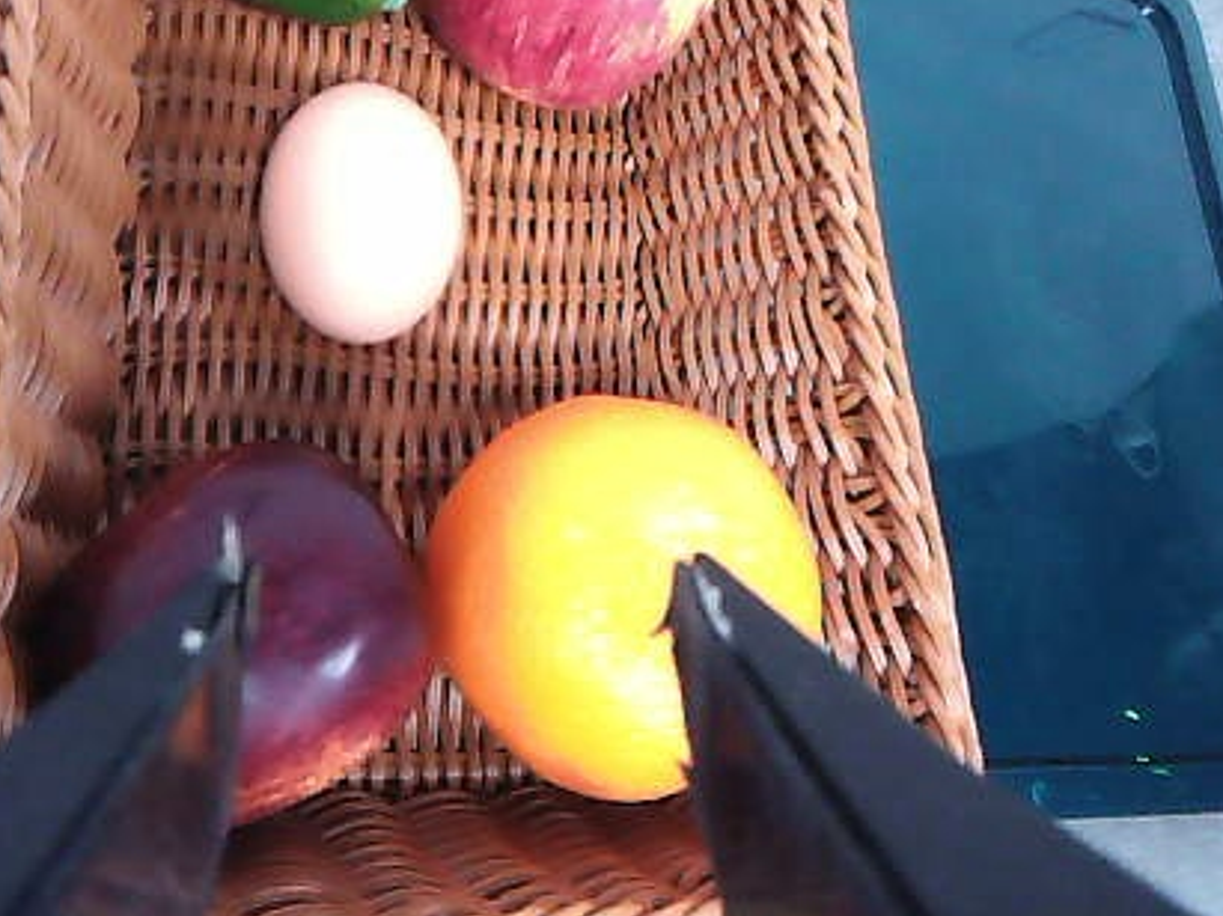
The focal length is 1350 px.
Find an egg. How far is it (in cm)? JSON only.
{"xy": [364, 224], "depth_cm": 27.8}
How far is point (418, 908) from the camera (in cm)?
22.4
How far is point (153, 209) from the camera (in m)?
0.30
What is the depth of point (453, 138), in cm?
33.9
